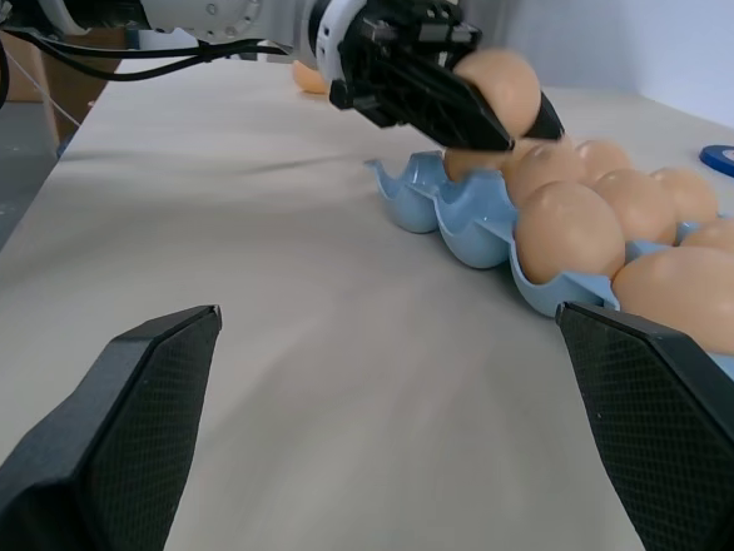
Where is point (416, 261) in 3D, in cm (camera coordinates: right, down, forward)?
(2.5, -0.7, 25.0)

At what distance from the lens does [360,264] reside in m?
0.24

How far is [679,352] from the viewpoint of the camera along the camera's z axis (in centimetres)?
7.2

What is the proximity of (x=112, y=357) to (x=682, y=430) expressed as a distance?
80 mm

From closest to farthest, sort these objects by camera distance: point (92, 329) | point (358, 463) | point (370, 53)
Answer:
1. point (358, 463)
2. point (92, 329)
3. point (370, 53)

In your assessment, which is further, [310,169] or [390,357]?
[310,169]

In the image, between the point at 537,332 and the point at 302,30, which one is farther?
the point at 302,30

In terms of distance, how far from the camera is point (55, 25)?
10.22 inches

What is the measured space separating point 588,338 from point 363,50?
0.629 ft

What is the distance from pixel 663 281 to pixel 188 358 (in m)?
0.16

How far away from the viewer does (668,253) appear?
7.00 inches

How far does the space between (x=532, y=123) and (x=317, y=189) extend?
0.13 metres

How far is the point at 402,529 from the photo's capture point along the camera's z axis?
12.6 centimetres

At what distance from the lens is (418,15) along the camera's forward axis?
230mm

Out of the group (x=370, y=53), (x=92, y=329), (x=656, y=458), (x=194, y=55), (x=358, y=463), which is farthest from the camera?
(x=194, y=55)

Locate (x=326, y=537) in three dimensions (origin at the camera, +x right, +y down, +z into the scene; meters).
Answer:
(-0.010, 0.066, 0.122)

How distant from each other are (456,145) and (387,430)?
142 millimetres

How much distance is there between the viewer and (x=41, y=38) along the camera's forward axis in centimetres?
27.4

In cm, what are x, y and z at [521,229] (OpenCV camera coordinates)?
(6.5, -1.9, 20.8)

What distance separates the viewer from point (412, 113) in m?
0.24

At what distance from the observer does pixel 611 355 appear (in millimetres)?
84

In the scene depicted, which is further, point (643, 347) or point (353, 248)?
point (353, 248)

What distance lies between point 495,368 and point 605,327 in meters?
0.10
